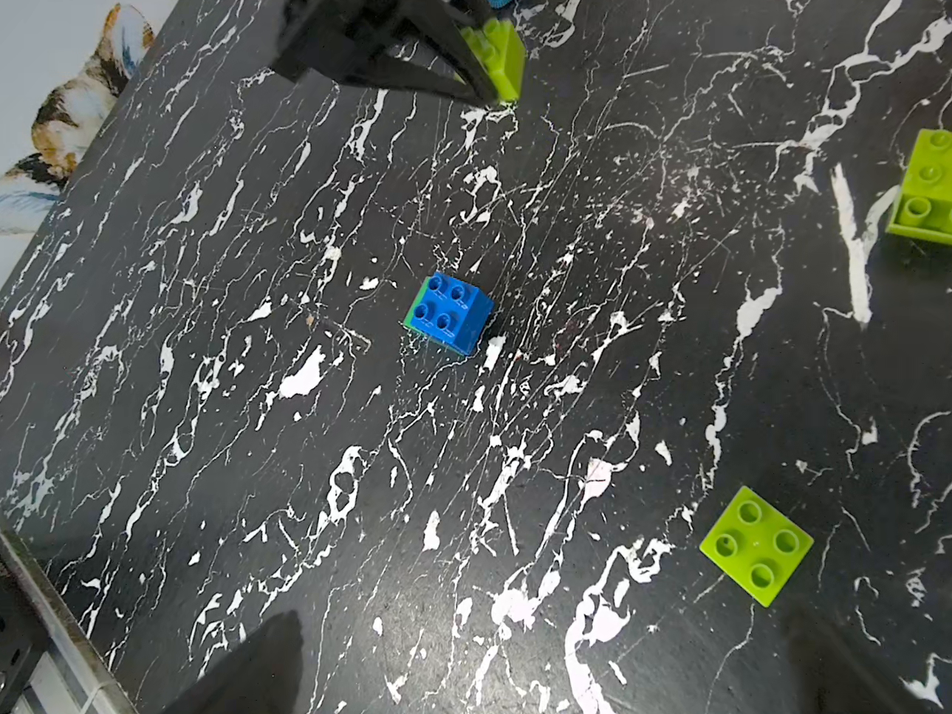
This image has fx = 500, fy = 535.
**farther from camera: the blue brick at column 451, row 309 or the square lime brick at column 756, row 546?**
the blue brick

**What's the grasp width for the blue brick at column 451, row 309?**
4.4 centimeters

